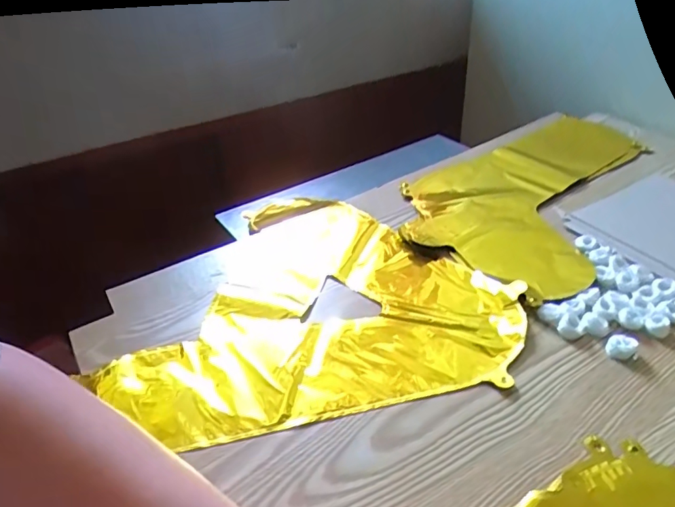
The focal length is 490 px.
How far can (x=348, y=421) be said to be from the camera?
0.37 metres

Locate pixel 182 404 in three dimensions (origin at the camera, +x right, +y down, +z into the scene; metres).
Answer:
(-0.122, 0.119, 0.388)

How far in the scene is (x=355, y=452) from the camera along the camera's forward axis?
0.35 metres

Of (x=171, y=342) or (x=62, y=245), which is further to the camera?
(x=62, y=245)

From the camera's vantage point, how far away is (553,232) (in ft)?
1.85

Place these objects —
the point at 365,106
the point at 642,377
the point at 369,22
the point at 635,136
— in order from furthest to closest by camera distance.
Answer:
the point at 365,106
the point at 369,22
the point at 635,136
the point at 642,377

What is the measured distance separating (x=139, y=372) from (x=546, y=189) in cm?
52.2

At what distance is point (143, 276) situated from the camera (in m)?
0.52

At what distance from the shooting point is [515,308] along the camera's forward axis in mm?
455

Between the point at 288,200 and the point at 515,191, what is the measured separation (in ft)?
0.98

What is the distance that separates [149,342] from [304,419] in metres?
0.17

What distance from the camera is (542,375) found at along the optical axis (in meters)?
0.40

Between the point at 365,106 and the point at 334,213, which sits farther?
the point at 365,106

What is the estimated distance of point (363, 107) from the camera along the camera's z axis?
1170 mm

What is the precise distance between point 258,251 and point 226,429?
11.00 inches

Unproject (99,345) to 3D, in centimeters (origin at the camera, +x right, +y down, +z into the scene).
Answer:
(-21.6, 8.4, 44.7)

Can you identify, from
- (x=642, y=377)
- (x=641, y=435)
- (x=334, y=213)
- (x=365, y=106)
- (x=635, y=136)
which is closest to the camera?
(x=641, y=435)

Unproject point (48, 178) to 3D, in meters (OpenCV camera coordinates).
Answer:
(-0.413, -0.107, 0.703)

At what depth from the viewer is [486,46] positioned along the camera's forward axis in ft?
3.87

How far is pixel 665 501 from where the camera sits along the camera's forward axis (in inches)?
12.26

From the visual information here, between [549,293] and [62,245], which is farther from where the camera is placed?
[62,245]

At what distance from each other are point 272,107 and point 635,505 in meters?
0.90

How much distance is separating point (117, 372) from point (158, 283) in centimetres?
12.2
